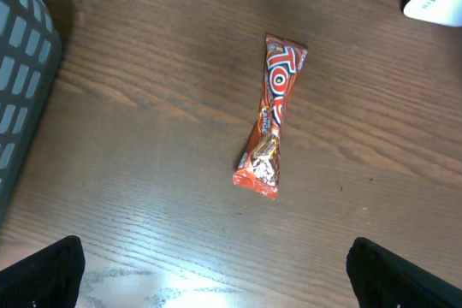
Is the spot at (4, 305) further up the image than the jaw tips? No.
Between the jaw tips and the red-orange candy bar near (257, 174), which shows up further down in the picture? The jaw tips.
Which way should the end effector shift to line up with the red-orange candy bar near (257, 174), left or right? Right.
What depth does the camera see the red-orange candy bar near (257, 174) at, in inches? 11.9 inches.
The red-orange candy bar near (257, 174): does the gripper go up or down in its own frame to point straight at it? Down.
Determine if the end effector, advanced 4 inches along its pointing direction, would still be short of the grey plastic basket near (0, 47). Yes.
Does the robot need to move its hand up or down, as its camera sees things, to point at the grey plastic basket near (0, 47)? Up.
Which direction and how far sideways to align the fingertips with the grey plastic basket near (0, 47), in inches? 6.2 inches to the left.
